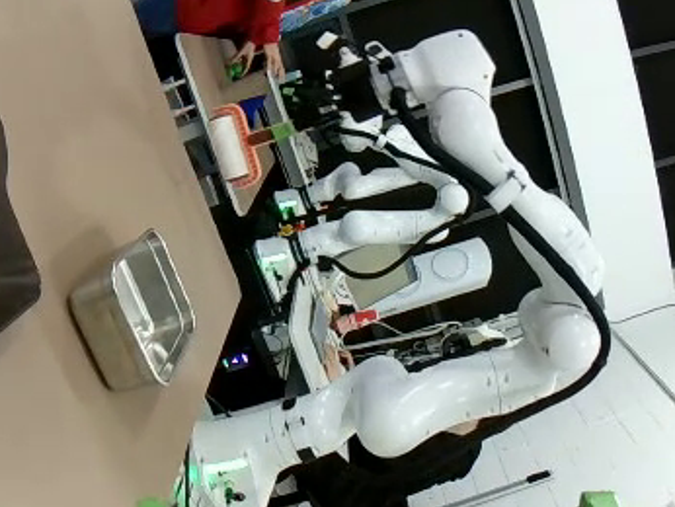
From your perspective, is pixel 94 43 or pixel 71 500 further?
pixel 94 43

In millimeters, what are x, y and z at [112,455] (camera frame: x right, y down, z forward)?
(-204, 178, 598)

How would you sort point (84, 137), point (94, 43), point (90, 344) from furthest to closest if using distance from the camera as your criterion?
point (94, 43), point (84, 137), point (90, 344)

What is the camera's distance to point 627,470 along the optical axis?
3.43 m

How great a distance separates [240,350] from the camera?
278.1cm

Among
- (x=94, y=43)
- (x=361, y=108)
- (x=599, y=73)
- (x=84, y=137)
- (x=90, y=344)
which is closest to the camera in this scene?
(x=90, y=344)

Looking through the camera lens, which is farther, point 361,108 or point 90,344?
point 361,108

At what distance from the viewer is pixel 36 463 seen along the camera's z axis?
1.560 ft

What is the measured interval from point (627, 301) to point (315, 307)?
3131mm

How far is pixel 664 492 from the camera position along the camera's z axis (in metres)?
3.16

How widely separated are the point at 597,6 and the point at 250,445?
4.25 m

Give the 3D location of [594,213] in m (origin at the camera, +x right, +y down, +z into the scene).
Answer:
(1.787, -0.299, 4.743)

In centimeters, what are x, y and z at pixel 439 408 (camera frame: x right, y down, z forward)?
(16.3, 24.7, 110.7)

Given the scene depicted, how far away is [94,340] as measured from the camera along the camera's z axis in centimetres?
61.5

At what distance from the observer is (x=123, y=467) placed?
1.999 ft

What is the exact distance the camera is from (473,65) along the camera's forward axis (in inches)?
39.57

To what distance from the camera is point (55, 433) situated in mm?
518

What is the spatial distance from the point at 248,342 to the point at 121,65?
1.87 meters

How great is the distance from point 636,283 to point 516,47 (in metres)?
1.92

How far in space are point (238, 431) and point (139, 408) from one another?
0.50 m

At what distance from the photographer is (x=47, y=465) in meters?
0.49

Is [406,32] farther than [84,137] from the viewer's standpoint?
Yes

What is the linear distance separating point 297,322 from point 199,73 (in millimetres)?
896
